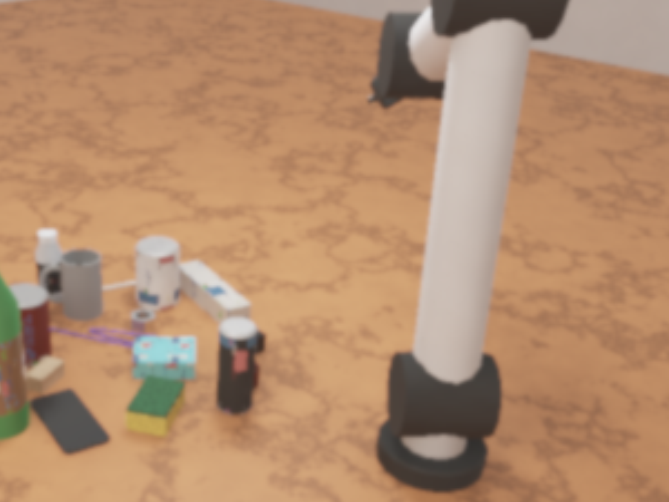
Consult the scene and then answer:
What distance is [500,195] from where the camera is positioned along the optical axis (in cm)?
105.7

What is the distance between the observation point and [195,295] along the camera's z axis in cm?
153.2

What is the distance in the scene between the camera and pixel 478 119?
1022 mm

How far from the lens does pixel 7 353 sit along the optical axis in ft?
3.574

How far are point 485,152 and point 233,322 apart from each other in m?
0.408

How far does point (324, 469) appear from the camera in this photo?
115.4 centimetres

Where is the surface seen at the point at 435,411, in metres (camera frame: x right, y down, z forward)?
(0.124, 0.197, 1.100)

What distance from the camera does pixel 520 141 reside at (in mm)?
2521

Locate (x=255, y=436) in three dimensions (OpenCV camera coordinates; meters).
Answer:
(-0.108, 0.254, 1.204)

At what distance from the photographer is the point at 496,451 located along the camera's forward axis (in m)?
1.231

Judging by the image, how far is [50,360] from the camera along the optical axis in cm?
127.8

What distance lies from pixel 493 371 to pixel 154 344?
1.694 feet

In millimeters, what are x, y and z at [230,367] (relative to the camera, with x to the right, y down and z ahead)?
(-141, 158, 1206)

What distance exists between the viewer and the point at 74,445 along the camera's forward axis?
1.129 meters
